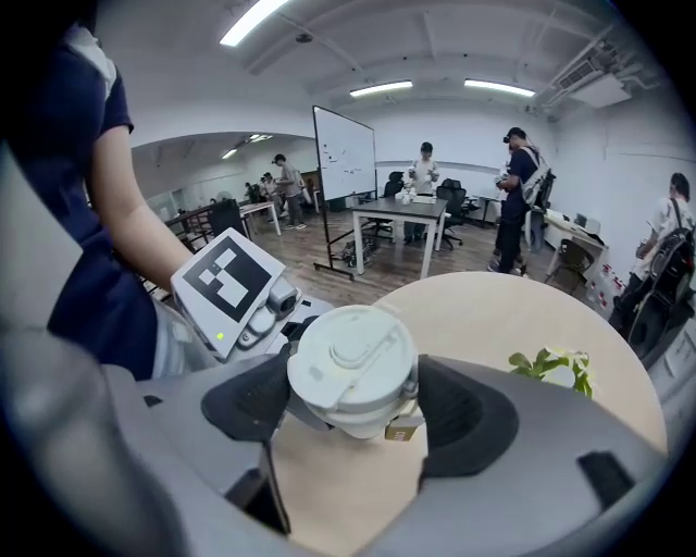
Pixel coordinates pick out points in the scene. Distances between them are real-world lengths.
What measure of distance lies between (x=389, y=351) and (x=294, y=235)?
3.44 m

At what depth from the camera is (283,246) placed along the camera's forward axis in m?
2.78

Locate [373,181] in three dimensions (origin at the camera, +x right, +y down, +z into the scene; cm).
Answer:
(30.2, -131.4, 209.1)

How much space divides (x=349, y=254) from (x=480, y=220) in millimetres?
3385

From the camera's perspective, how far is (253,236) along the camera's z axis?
3.43 metres

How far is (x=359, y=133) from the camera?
5.184ft

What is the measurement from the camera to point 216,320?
90mm

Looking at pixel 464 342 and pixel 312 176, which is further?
pixel 312 176

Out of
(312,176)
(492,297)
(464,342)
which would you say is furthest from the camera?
(312,176)

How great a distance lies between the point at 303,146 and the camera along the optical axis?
11.742 feet

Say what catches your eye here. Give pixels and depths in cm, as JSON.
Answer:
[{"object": "round white screw lid", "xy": [350, 362], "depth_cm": 8.4}]

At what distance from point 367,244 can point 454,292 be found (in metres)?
1.82

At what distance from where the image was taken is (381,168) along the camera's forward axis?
360.1cm

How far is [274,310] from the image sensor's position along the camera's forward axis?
0.13 metres

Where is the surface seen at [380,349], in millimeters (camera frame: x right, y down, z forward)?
(16, 43, 90)

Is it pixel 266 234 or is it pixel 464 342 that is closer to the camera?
pixel 464 342

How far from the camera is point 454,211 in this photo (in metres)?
2.22

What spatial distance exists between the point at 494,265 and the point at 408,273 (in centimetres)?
124.5
